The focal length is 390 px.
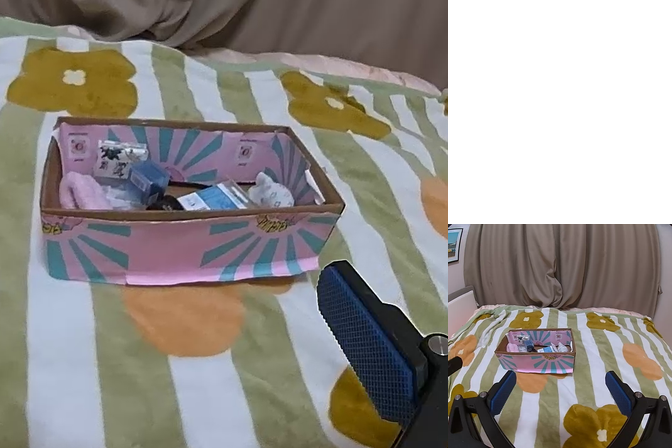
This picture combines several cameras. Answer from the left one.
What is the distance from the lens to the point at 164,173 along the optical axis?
1.571ft

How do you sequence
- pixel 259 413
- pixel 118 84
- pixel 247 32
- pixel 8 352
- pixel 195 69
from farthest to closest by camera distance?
pixel 247 32 > pixel 195 69 > pixel 118 84 > pixel 259 413 > pixel 8 352

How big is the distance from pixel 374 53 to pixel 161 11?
2.342 ft

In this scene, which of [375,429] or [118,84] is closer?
[375,429]

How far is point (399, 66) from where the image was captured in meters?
1.16

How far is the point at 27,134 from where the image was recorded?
526 millimetres

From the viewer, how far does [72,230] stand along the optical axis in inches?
13.95

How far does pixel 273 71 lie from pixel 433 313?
0.67 metres

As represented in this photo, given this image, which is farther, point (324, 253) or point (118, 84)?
point (118, 84)

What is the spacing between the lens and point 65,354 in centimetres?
35.3

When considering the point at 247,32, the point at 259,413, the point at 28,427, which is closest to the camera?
the point at 28,427

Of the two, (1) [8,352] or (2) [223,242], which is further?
(2) [223,242]

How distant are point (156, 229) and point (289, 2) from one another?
0.92 meters

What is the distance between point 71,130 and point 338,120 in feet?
1.87

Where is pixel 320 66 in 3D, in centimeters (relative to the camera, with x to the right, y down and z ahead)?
(29.0, -43.5, 102.7)

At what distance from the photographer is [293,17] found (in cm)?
101.0

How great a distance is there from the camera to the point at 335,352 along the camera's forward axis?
434 mm

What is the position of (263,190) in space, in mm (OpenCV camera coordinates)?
(52, -43, 503)

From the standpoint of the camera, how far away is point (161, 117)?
2.192 feet

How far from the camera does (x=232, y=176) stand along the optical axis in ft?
1.87

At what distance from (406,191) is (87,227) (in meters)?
0.53

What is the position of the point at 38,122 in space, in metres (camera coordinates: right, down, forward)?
(-0.296, -0.159, 0.557)

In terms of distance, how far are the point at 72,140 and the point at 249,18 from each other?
0.77m
